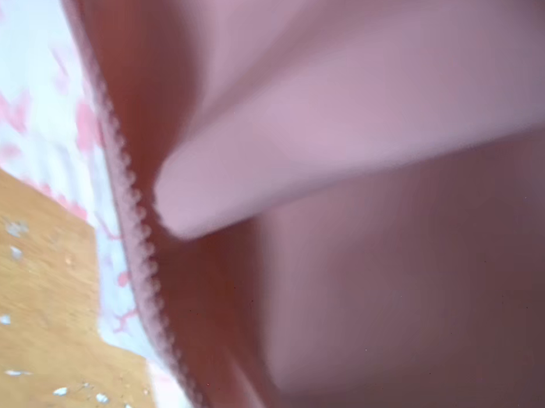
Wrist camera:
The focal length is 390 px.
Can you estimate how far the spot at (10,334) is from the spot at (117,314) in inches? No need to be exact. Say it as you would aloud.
two inches

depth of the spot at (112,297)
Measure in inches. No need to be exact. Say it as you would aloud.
five inches

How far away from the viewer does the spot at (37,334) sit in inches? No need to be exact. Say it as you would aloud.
six inches

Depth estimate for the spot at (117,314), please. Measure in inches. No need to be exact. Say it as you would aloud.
five inches

